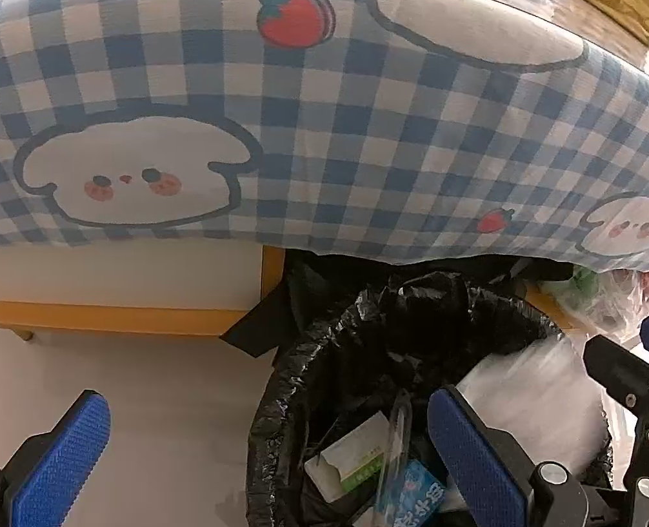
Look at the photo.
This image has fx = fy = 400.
[request] How far away does point x=462, y=437 sit from the point where this was shot? Tell me briefly.
[reply] About 9.2 cm from the camera.
[request] What distance is point x=330, y=286 from the camera at? Answer in a sentence.
[reply] It's roughly 30.1 cm from the lens.
[request] What distance is point x=140, y=35 from the camera at? Tell me briefly.
[reply] Looks like 11.4 cm.
[request] Tell me the distance between the camera and point x=522, y=29. Tell me briefly.
[reply] Somewhere near 12.4 cm.
[request] For point x=382, y=339 and point x=190, y=77, which is farther from the camera? Answer in a sentence.
[reply] My answer is point x=382, y=339.
[request] Point x=462, y=437 to point x=522, y=29, how far? Answer in a sentence.
[reply] I'd say 14.7 cm.
